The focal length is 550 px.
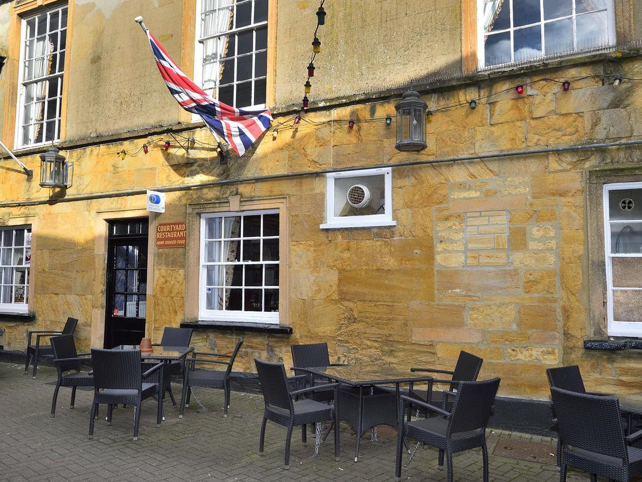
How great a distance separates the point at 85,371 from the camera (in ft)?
32.0

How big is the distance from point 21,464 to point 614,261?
6042mm

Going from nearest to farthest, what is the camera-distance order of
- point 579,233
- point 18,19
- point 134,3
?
point 579,233, point 134,3, point 18,19

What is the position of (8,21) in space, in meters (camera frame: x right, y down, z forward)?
(-6.43, -4.53, 11.61)

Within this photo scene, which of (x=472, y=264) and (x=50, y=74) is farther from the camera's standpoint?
(x=50, y=74)

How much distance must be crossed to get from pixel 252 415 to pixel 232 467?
181 centimetres

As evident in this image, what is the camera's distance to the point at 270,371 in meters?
4.93

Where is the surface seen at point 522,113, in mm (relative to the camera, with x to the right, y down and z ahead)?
(2288, -1445, 6182)

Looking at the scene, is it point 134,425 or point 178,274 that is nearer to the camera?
point 134,425

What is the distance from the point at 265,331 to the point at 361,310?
59.2 inches

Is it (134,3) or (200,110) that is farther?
(134,3)

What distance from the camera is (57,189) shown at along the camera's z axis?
10275 millimetres

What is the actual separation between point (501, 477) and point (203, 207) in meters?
5.73

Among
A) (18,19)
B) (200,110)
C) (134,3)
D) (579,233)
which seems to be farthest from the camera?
(18,19)

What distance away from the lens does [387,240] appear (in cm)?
690

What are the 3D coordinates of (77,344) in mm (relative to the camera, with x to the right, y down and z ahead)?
(-4183, 1775, 9651)

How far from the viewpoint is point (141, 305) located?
9.41 meters

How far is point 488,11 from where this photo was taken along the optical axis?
6.74 metres

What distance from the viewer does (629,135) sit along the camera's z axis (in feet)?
18.5

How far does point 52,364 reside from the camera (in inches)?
402

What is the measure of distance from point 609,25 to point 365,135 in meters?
3.05

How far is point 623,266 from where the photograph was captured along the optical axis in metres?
5.76

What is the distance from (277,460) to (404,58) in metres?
4.97
